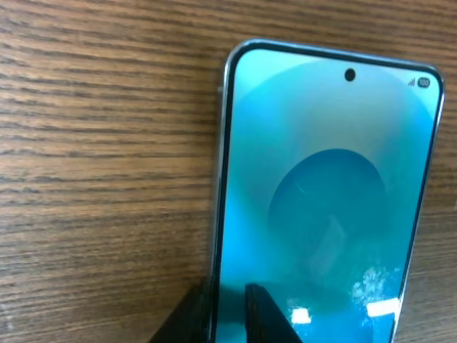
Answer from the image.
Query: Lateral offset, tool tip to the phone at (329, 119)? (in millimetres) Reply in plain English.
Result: I need to move sideways to line up with the phone at (329, 119), and the move is 26 millimetres right.
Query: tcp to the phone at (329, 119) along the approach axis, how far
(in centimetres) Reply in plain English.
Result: Only counting the approach direction, the phone at (329, 119) is forward of the fingertip plane by 1.3 centimetres.
